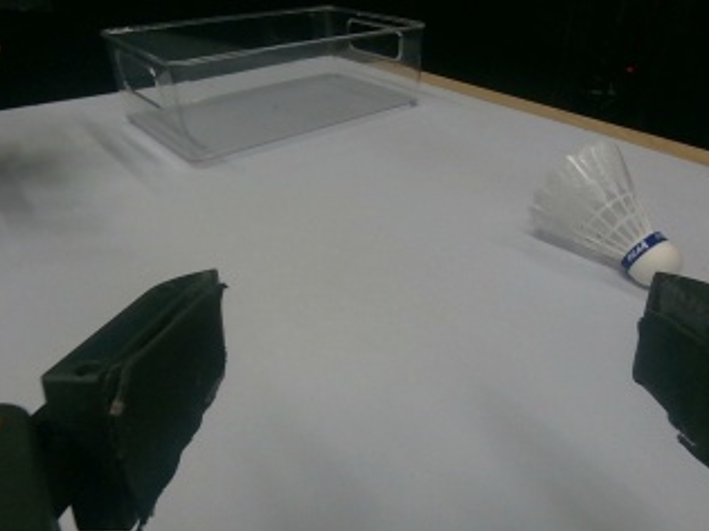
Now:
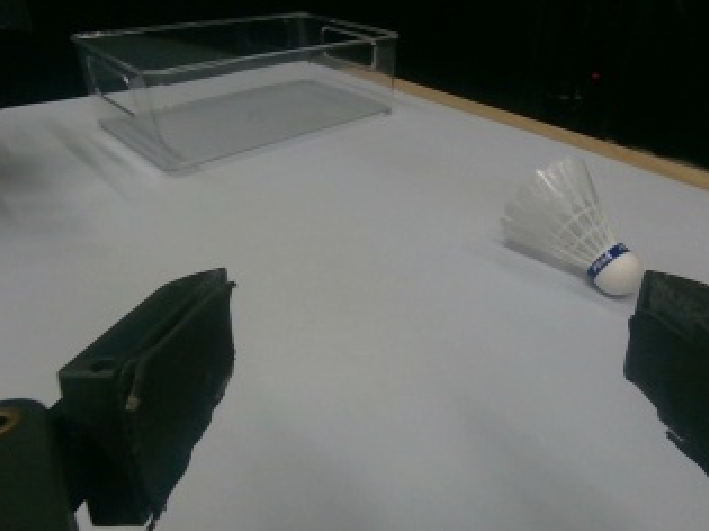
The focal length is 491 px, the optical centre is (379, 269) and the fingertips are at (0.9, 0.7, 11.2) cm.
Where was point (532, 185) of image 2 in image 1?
[562, 171]
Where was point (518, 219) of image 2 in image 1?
[548, 208]
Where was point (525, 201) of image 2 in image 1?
[555, 188]
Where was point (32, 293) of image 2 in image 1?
[50, 286]
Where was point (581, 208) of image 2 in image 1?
[615, 195]
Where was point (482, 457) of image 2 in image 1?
[499, 454]
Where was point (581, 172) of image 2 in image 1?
[615, 157]
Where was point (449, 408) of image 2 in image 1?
[466, 402]
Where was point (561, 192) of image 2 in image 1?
[593, 178]
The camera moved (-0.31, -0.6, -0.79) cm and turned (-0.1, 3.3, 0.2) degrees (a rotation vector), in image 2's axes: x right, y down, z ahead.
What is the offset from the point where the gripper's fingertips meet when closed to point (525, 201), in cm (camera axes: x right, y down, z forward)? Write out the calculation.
Same point in image 1: (555, 188)
Lens distortion: small
With the camera's turn undone = (555, 188) rotated by (0.1, -3.3, -0.2) degrees = (523, 188)
Parallax in y = 188 − 201 = -13 px
Pixels from centre = 188 − 269 = -81 px
Depth = (focal length × move down − pixels from centre × move ahead) / parallax = (491 × (-0.6) − (-81) × (-0.79)) / (-13) = (-294.6 − 63.99) / (-13) = -358.59 / (-13) = 27.6 cm
Right of the camera = (x − centre x) × depth / focal length = (525 − 379) × 27.6 / 491 = 8.2 cm
Down from the camera = (y − centre y) × depth / focal length = (201 − 269) × 27.6 / 491 = -3.8 cm
Offset = (right, down, depth) − fingertips = (8.2, -3.8, 27.6) − (0.9, 0.7, 11.2) = (7.3, -4.5, 16.4) cm
Between the fingers? no
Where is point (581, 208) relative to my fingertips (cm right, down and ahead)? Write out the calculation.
Same point in image 1: (615, 195)
Lens distortion: small
With the camera's turn undone = (615, 195) rotated by (0.1, -3.3, -0.2) degrees = (581, 195)
Parallax in y = 195 − 208 = -13 px
Pixels from centre = 195 − 269 = -74 px
Depth = (focal length × move down − pixels from centre × move ahead) / parallax = (491 × (-0.6) − (-74) × (-0.79)) / (-13) = (-294.6 − 58.46) / (-13) = -353.06 / (-13) = 27.2 cm
Right of the camera = (x − centre x) × depth / focal length = (581 − 379) × 27.2 / 491 = 11.2 cm
Down from the camera = (y − centre y) × depth / focal length = (208 − 269) × 27.2 / 491 = -3.4 cm
Offset = (right, down, depth) − fingertips = (11.2, -3.4, 27.2) − (0.9, 0.7, 11.2) = (10.3, -4.1, 16.0) cm
Between the fingers? no
